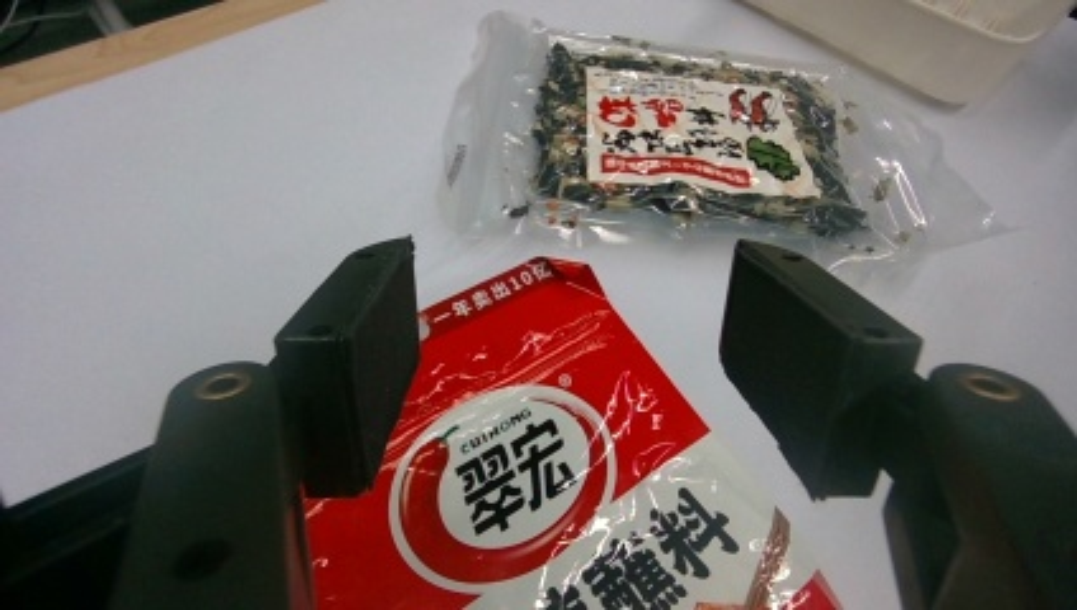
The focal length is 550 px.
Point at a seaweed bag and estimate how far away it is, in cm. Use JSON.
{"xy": [623, 135], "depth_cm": 29.3}
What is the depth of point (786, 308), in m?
0.090
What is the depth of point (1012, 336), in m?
0.262
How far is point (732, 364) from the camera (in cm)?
10.7
